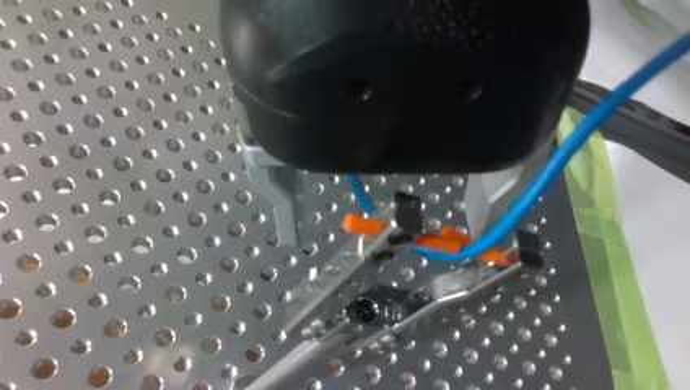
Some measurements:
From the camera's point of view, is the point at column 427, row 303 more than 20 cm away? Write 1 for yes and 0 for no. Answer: 0
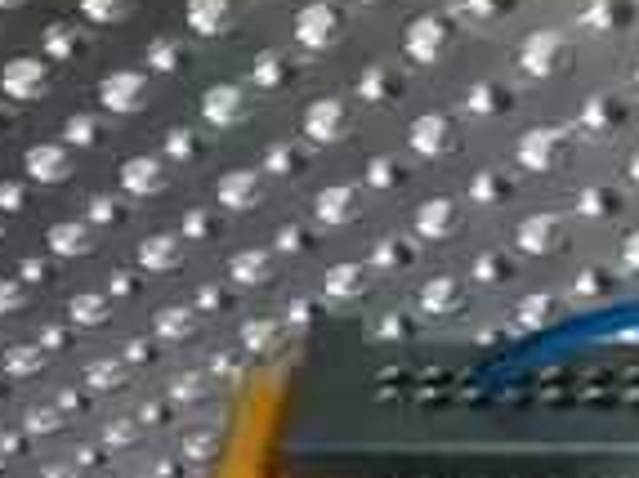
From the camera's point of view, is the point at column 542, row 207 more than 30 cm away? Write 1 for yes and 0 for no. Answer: 0
